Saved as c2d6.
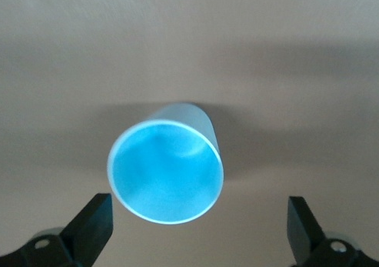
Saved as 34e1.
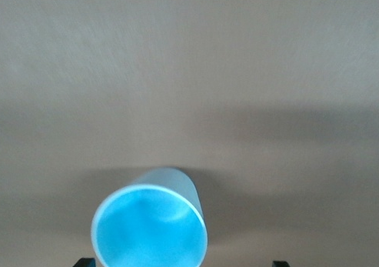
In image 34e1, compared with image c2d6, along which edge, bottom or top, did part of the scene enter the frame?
top
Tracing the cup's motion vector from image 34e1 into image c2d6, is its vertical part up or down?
up
